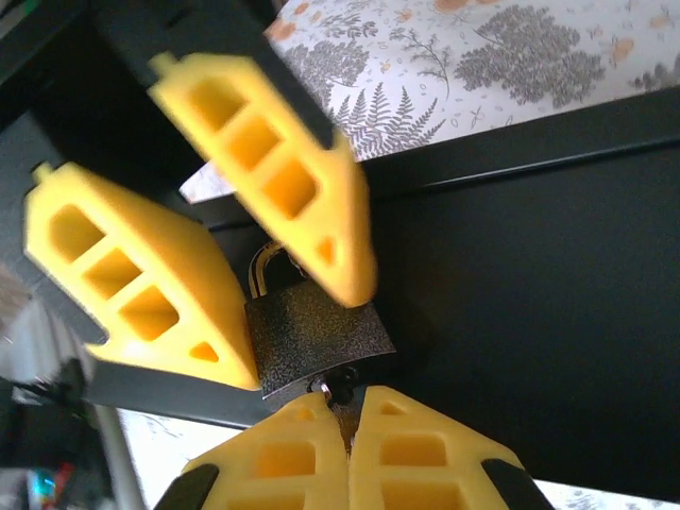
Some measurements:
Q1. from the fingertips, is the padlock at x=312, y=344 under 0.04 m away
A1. yes

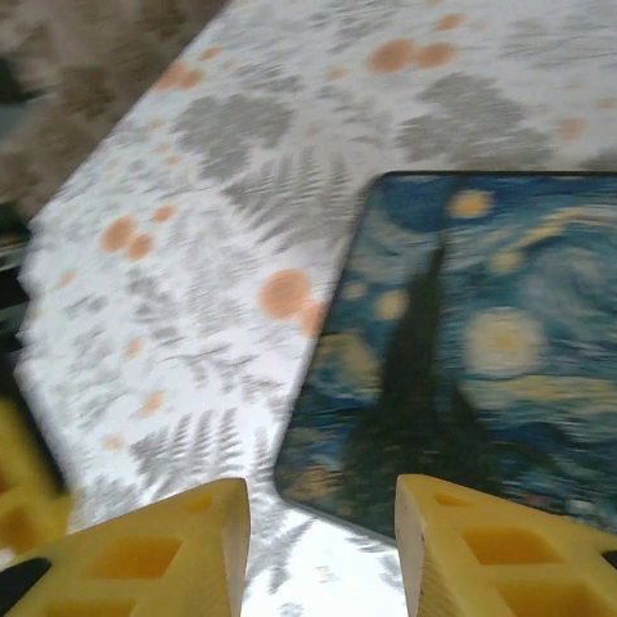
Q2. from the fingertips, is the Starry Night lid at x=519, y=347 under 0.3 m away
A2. yes

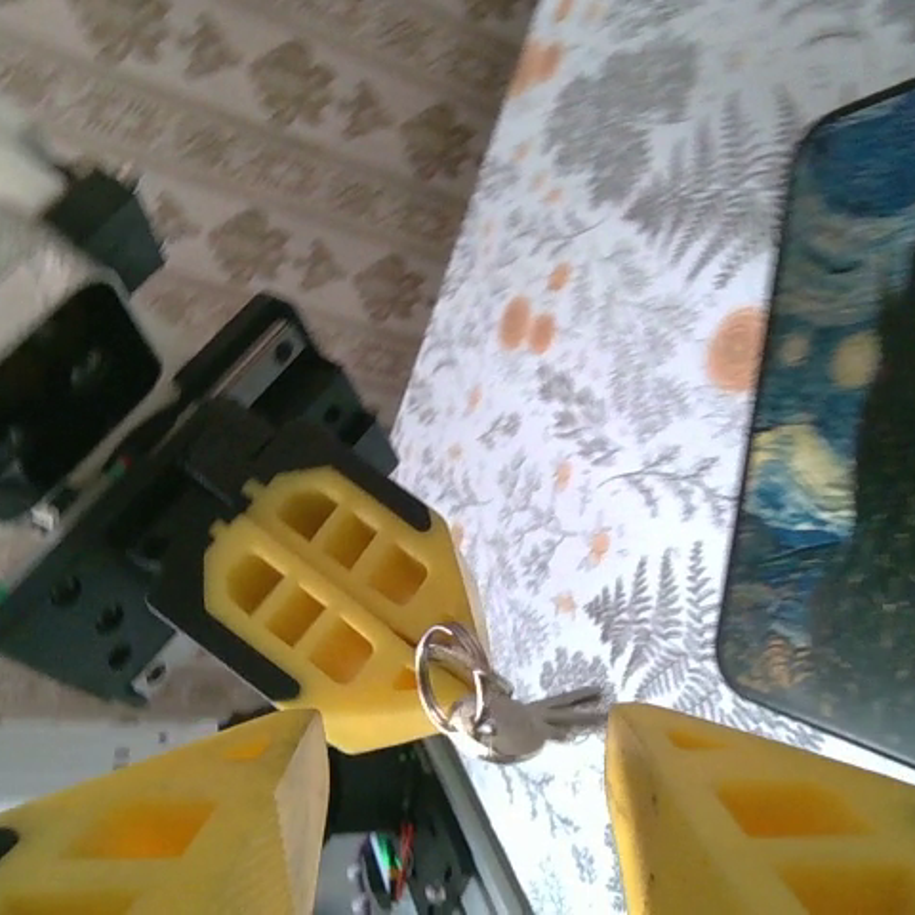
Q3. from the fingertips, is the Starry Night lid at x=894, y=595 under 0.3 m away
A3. yes

